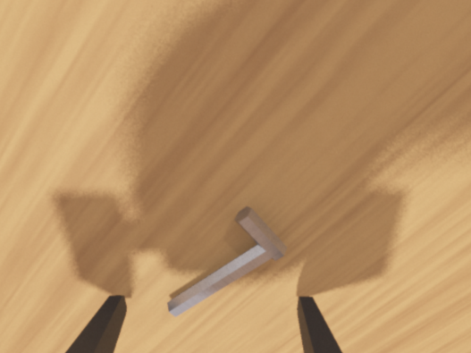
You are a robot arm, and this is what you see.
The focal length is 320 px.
In which lateral direction, left or right, does pixel x=145, y=98 sit relative to the gripper? Answer: left
For alignment with pixel x=422, y=65, would you move the gripper left or right? Answer: right
how much do we translate the arm in the plane normal to the approach direction to target the hex key
Use millimetres. A rough figure will do. Answer: 9 millimetres to the right and 17 millimetres up
